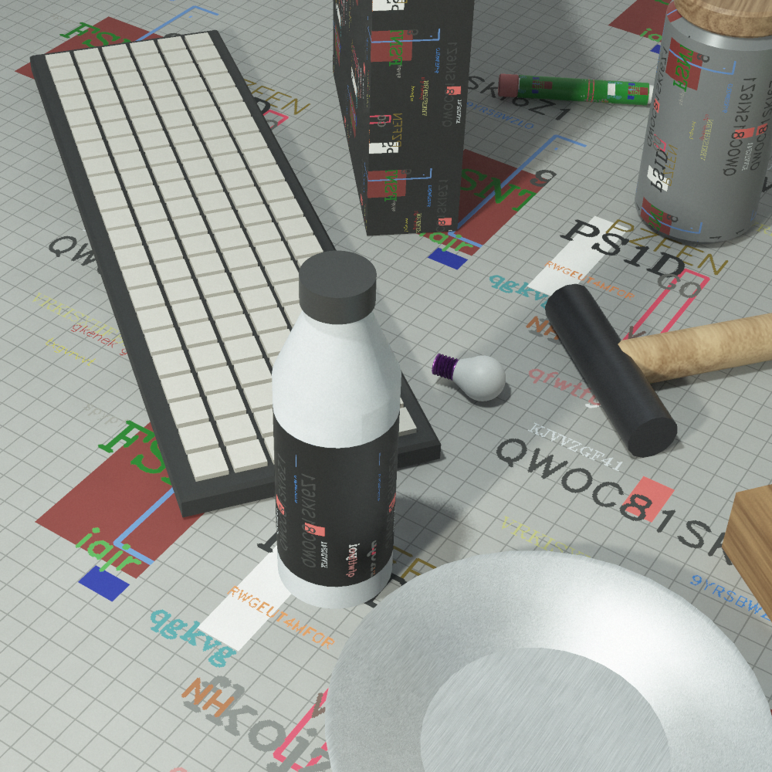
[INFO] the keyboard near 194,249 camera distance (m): 0.827
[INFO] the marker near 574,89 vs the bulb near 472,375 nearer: bulb
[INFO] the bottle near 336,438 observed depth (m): 0.589
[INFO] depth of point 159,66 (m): 0.978
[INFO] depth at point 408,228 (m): 0.870
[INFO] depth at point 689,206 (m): 0.851
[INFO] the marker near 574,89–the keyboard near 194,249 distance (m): 0.304
